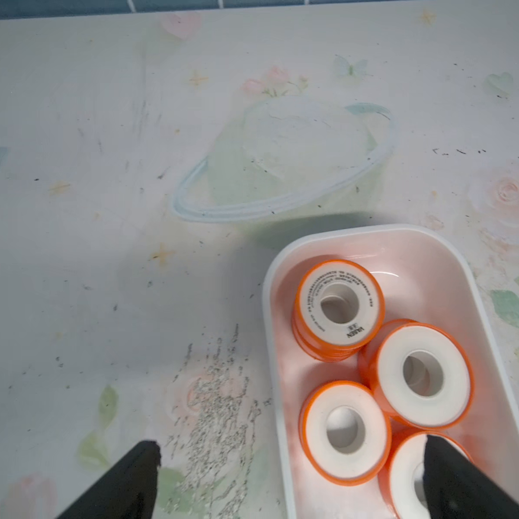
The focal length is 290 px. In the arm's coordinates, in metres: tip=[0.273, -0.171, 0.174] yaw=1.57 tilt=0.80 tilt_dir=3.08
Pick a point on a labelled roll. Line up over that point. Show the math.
Labelled roll: pixel (343, 422)
Going straight down, the gripper lands at: (278, 410)
Offset right in the image ≈ 0.057 m
Offset up in the image ≈ -0.014 m
Image right, in the arm's axes = (cos(yaw), sin(yaw)) = (cos(1.57), sin(1.57)) = (0.001, 1.000)
Image up, in the arm's axes = (-sin(yaw), cos(yaw)) = (-1.000, 0.001)
Move = offset right × image right + offset up × image up = 0.057 × (0.001, 1.000) + (-0.014) × (-1.000, 0.001) = (0.014, 0.057) m
Target = tip + move = (0.273, -0.171) + (0.014, 0.057) = (0.287, -0.114) m
Distance to move = √(0.014² + 0.057²) = 0.059 m
Lined up to begin with (within 0.02 m)? 0.059 ≥ 0.02, so no
